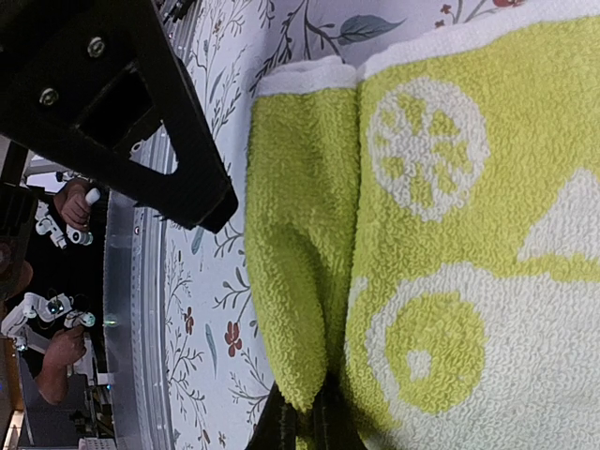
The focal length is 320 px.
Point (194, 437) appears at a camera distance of 186 mm.
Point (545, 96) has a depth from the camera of 49 mm.
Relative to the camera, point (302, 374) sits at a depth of 74 mm.
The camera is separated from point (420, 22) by 85 mm.
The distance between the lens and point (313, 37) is 127 mm.
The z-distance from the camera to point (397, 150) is 72 mm.
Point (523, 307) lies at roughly 49 mm from the camera.
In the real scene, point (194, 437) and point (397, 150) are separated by 229 mm, point to point.
